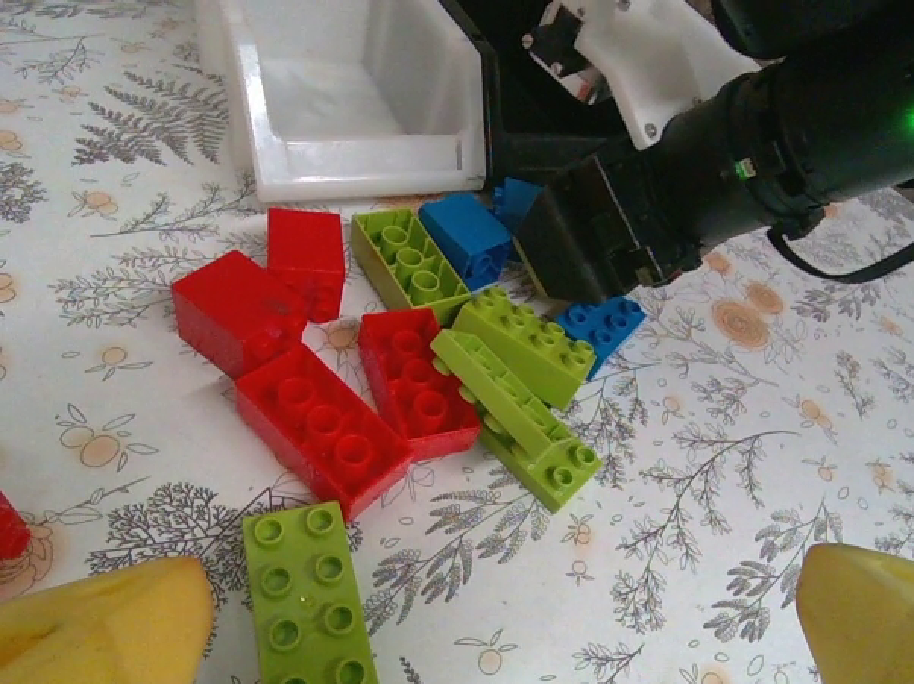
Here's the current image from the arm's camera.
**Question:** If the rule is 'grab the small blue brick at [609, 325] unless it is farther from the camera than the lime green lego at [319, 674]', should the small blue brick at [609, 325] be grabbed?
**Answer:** No

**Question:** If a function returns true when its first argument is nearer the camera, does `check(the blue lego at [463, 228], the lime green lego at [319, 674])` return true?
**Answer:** No

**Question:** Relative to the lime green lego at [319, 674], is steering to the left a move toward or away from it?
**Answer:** Toward

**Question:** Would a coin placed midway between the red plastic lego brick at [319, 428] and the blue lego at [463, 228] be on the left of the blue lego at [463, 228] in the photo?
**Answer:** Yes

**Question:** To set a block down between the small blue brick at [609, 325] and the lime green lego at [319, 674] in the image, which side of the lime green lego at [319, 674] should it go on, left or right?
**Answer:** Right

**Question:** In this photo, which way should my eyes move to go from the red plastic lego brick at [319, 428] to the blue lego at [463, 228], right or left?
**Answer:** Right

